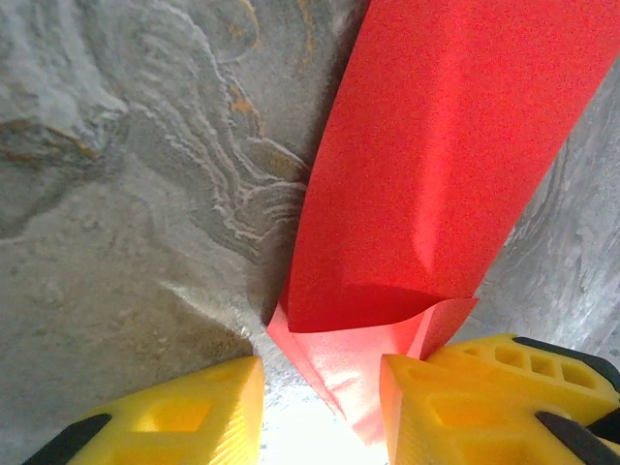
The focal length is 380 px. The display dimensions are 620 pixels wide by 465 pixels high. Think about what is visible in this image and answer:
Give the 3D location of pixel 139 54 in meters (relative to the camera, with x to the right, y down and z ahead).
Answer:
(-0.023, -0.023, 0.049)

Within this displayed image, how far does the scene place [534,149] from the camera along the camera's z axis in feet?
0.38

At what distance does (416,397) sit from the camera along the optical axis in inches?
2.67

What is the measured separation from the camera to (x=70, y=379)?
0.06 metres

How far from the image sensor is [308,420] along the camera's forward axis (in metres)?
0.12

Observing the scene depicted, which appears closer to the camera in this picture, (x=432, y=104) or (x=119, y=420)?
(x=119, y=420)

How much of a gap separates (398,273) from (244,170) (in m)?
0.06

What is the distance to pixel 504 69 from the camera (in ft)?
0.30

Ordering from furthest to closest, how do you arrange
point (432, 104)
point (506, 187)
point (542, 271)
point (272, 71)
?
point (542, 271) → point (506, 187) → point (432, 104) → point (272, 71)

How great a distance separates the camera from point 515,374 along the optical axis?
13.2cm

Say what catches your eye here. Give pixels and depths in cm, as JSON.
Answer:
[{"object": "paper", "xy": [436, 145], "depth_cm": 8.9}]

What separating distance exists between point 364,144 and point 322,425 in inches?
3.88

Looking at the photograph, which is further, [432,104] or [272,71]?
[432,104]

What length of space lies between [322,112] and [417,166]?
2.9cm

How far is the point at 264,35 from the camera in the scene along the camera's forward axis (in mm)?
57

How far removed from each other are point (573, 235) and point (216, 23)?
0.726 ft

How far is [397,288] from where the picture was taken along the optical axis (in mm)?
105

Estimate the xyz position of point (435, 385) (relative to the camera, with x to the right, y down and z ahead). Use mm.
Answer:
(23, 29, 73)
